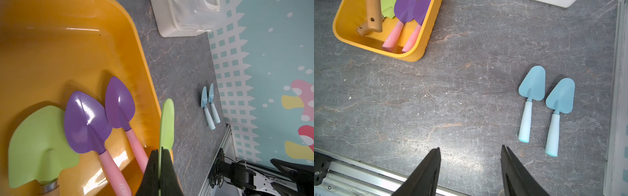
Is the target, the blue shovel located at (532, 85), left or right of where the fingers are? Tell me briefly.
Right.
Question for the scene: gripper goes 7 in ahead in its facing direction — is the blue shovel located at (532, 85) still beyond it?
yes
